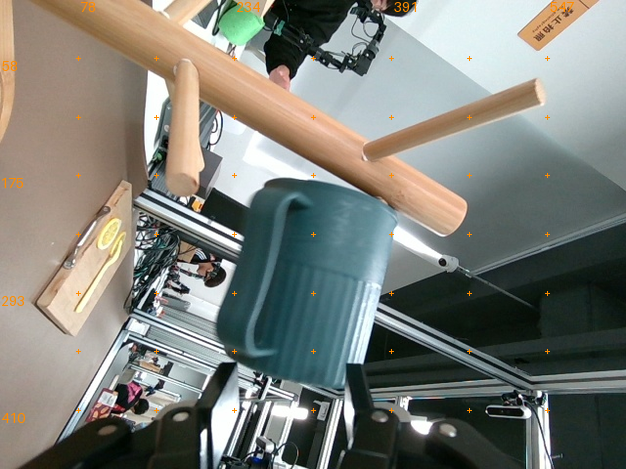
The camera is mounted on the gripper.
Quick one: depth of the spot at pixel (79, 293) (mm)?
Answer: 680 millimetres.
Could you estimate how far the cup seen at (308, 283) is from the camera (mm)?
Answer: 164 millimetres.
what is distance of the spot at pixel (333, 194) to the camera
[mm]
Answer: 172 millimetres.
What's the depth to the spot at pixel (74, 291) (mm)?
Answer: 649 millimetres.
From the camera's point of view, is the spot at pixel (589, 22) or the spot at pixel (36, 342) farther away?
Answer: The spot at pixel (589, 22).
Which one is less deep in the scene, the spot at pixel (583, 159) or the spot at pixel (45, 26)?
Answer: The spot at pixel (45, 26).
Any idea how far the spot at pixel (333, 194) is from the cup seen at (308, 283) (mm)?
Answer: 41 millimetres.
